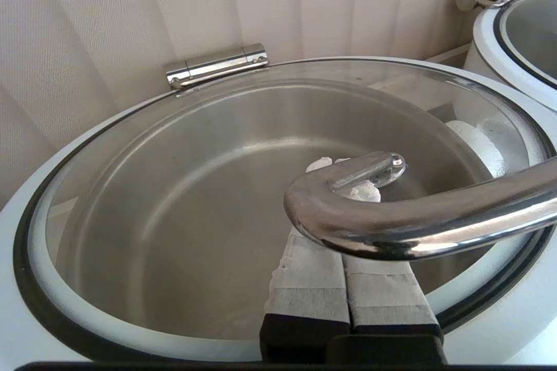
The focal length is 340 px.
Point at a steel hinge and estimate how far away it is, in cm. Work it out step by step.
Location: (216, 64)
Edge pixels: (165, 78), (266, 54)
Size in pixels = sqrt((266 - 165)^2 + (78 - 54)^2) = 104 px
Actual size: about 11.4 cm
Distance = focal length * actual size / size in pixels = 340 * 11.4 / 104 = 37.3 cm
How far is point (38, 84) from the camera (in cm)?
32.0
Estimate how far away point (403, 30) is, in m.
0.479
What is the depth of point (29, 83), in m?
0.315
